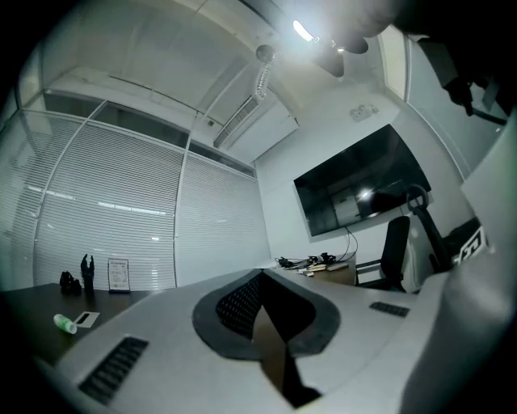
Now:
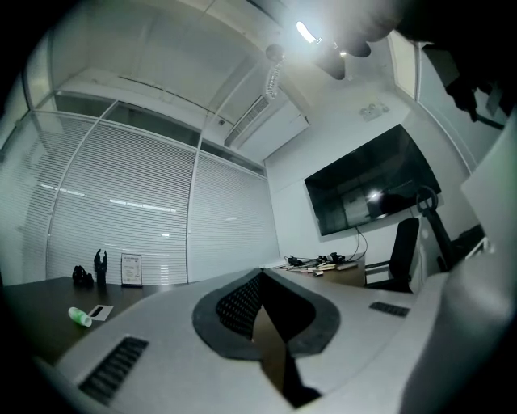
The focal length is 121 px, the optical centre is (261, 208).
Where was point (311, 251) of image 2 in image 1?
[301, 252]
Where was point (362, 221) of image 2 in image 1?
[352, 220]
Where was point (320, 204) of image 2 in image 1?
[310, 205]
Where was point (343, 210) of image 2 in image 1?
[334, 210]
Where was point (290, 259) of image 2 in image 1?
[280, 261]
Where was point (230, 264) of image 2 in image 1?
[220, 267]
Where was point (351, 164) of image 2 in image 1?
[340, 164]
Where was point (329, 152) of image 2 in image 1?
[319, 153]
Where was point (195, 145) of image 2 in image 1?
[184, 146]
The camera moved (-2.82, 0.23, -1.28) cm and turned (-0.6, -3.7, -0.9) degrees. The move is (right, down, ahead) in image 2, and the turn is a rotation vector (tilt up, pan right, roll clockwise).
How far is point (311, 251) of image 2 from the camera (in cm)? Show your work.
Same point in image 1: (301, 252)
Lens distortion: small
Corrected for the turn = (301, 252) rotated by (0.6, 3.7, 0.9) degrees = (309, 252)
Disparity in x = 309 - 311 = -2 px, too small to triangulate
Estimated depth ≈ 145.6 cm
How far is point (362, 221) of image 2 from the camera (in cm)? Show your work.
Same point in image 1: (352, 220)
Lens distortion: too large to triangulate
Estimated depth ≈ 93.9 cm
